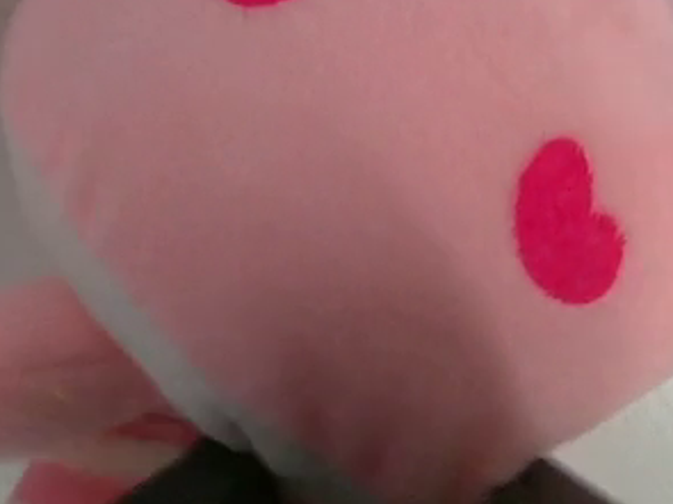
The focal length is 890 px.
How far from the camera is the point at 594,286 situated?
0.336 ft

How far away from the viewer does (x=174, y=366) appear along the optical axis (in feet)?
0.352

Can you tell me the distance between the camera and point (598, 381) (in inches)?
4.17

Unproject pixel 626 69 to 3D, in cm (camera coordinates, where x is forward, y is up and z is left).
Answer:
(9.9, 2.0, -3.2)

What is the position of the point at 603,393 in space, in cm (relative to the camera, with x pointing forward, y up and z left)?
(10.6, -1.7, -3.2)

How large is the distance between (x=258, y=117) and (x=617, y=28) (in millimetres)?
41

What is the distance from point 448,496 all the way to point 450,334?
2.2cm

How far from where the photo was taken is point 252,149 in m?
0.100

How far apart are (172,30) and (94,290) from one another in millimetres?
32

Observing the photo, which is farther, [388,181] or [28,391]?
[28,391]

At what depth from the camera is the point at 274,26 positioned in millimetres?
98

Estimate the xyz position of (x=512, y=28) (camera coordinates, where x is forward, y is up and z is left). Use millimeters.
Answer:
(98, 24, -19)

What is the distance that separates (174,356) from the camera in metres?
0.107

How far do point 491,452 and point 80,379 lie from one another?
0.055m

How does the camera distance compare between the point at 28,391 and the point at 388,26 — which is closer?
the point at 388,26

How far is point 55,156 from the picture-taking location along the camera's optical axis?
4.08 inches

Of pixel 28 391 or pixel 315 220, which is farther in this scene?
pixel 28 391

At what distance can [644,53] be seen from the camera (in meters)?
0.099

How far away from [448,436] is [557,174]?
0.034 metres

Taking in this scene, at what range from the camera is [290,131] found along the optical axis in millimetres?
99
